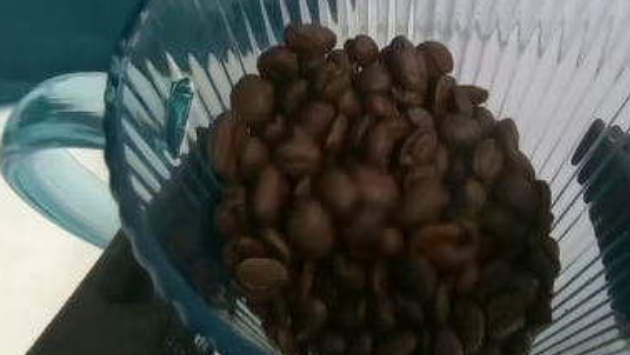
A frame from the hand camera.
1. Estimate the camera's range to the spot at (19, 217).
About 19.9 centimeters.
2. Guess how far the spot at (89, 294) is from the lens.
About 8.3 centimeters.
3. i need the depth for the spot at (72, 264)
About 21.9 centimeters.
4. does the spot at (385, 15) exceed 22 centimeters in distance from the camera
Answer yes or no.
No.
